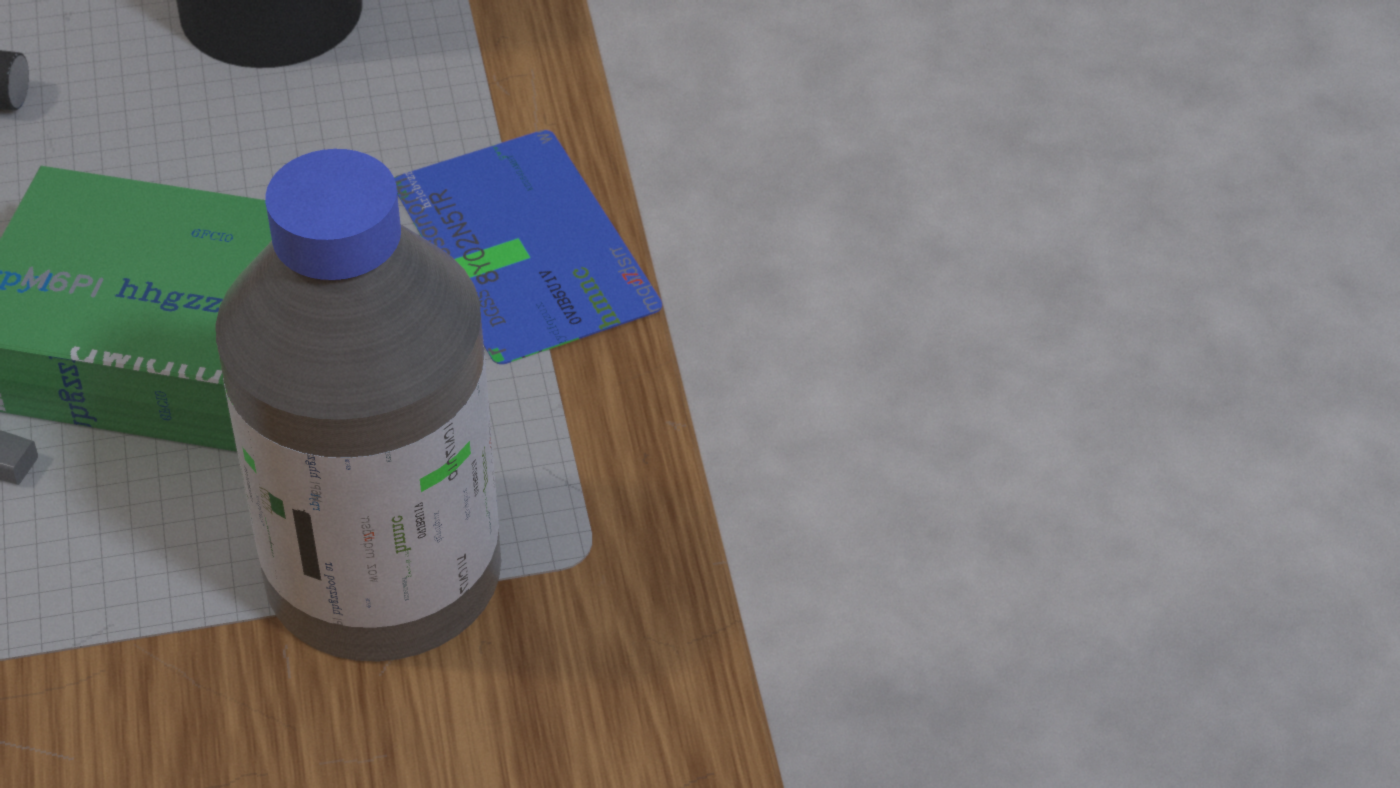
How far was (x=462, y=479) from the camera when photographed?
63.8cm

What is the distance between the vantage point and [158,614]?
2.239ft

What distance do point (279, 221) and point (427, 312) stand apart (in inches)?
1.69

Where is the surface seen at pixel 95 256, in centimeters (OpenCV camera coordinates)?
(-17.1, -3.9, 72.9)

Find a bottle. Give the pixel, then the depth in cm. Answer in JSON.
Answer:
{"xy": [361, 417], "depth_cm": 60.1}

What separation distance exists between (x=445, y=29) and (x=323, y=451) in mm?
266

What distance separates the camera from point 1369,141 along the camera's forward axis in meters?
1.84

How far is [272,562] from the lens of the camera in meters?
0.66

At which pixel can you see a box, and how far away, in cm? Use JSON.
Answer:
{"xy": [122, 303], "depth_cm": 71.7}

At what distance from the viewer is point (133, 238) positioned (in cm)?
73.4

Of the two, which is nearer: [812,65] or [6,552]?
[6,552]

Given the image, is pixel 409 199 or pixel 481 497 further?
pixel 409 199

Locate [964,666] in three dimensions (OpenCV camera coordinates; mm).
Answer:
(158, 162, 1533)

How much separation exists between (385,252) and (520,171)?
206 mm

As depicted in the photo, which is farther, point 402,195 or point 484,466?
point 402,195

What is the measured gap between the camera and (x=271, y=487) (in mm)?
630

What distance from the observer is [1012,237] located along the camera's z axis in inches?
69.79

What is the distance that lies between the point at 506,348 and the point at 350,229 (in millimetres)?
167

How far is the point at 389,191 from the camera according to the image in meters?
0.59
